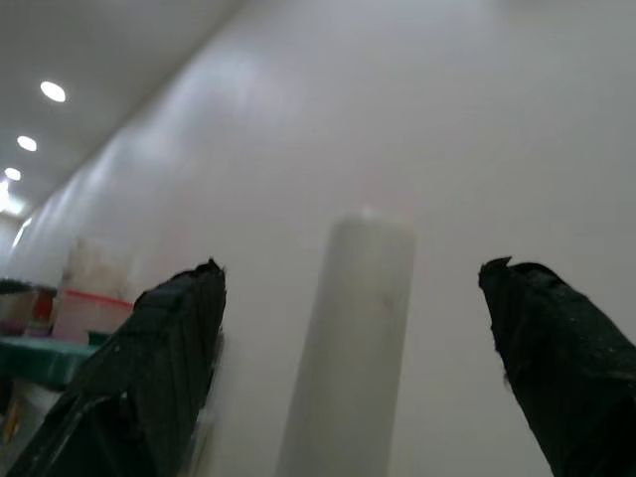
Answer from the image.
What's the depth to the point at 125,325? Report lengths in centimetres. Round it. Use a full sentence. Relative to the camera, the point at 125,325 sits at a depth of 7 cm.
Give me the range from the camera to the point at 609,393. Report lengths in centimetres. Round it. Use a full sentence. From where the picture was taken, the point at 609,393 is about 6 cm away.
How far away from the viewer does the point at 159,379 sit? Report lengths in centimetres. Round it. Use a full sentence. Along the camera's viewing axis, the point at 159,379 is 7 cm out.
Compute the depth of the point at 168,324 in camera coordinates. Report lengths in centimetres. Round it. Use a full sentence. The z-distance from the camera to the point at 168,324 is 7 cm.
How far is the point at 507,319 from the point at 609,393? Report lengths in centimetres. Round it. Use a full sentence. A straight line from the point at 507,319 to the point at 609,393 would be 3 cm long.
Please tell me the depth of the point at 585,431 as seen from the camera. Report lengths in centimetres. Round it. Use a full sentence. The distance from the camera to the point at 585,431 is 7 cm.
